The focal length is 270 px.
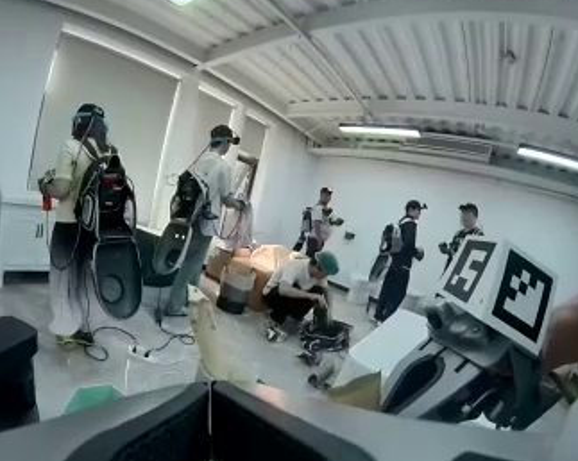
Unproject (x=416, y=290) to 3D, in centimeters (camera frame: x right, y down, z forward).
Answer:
(206.9, 91.5, 436.3)

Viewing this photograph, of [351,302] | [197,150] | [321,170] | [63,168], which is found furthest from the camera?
[321,170]

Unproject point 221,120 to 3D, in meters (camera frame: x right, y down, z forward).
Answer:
(-0.909, -1.609, 3.705)

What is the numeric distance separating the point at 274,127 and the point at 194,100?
167.0cm

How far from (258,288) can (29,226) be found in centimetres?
226.8

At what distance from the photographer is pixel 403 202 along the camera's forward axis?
4.747m

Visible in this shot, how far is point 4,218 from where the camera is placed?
51.83 inches

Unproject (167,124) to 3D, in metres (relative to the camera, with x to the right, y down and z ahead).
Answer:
(-1.437, -1.373, 3.028)

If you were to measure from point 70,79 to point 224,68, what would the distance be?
187.3cm

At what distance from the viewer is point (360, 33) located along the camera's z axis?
7.658 ft

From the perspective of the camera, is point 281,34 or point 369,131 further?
point 369,131

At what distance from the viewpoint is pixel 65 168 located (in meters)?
1.035

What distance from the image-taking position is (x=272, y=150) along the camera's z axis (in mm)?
4626

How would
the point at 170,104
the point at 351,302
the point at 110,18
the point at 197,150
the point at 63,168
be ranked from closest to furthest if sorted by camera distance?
the point at 63,168 → the point at 110,18 → the point at 170,104 → the point at 197,150 → the point at 351,302

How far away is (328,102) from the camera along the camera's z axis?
3954 mm

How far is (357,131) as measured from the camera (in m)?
4.005

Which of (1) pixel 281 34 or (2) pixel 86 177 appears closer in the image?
(2) pixel 86 177

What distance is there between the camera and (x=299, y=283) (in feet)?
8.198

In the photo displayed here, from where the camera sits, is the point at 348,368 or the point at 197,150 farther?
the point at 197,150

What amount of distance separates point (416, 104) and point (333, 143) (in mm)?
2346

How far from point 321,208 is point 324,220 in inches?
10.16

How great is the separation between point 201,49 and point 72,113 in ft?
5.552

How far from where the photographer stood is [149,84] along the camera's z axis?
2706 millimetres
